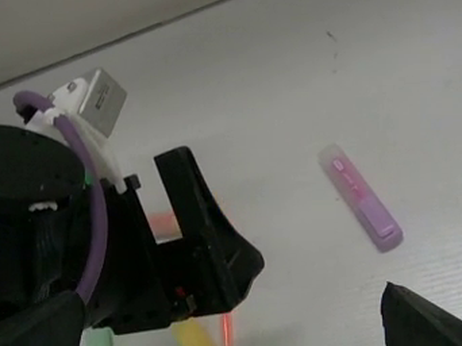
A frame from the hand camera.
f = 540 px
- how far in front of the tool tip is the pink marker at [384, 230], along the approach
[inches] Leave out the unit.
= 8.0
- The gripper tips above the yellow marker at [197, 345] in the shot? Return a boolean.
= True
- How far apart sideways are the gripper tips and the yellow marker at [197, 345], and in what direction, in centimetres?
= left by 3.9
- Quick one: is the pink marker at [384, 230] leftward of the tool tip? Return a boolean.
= False
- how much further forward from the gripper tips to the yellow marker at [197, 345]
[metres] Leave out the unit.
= 0.141
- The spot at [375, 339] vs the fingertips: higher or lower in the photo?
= Lower
